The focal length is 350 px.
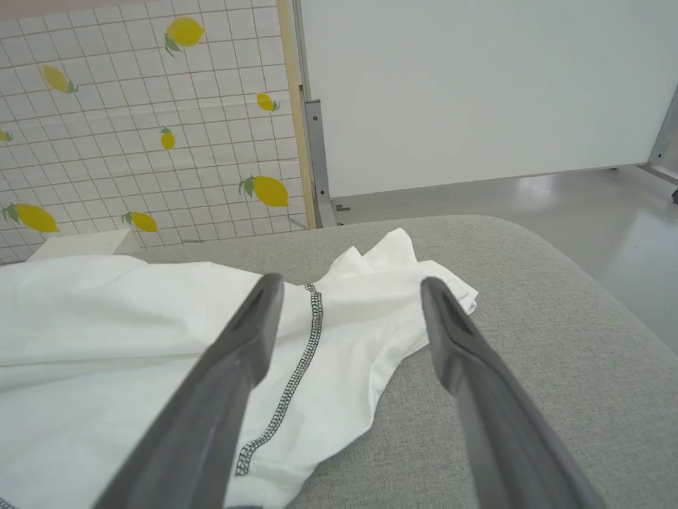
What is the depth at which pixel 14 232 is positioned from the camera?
2.828 ft

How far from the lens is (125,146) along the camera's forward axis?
774 mm

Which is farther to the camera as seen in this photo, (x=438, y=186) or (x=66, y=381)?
(x=438, y=186)

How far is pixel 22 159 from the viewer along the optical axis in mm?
763

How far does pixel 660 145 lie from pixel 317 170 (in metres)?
1.10

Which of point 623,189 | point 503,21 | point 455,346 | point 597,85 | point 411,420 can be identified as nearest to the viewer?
point 455,346

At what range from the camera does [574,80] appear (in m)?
0.96

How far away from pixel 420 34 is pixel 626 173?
961 mm

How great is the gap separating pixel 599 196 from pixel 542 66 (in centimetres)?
49.0

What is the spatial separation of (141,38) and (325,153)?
1.681 ft

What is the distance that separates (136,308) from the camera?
0.799ft

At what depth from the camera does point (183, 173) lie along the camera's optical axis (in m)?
0.82

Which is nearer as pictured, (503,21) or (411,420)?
(411,420)

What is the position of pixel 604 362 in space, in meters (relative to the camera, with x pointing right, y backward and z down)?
(0.206, -0.264, 0.084)

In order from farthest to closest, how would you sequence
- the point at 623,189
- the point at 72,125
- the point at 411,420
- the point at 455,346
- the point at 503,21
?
the point at 623,189, the point at 503,21, the point at 72,125, the point at 411,420, the point at 455,346

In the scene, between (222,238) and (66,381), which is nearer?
(66,381)

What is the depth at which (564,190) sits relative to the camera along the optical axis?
1.20 m

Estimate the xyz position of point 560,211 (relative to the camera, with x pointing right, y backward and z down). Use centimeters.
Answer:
(70.7, -109.8, -13.9)

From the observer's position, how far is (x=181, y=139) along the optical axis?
77.9cm

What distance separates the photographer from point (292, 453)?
202 mm

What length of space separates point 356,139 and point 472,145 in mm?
358

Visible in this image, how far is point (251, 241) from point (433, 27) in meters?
0.78

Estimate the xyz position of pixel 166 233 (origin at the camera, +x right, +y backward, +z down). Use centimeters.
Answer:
(-45.7, -91.3, -5.5)
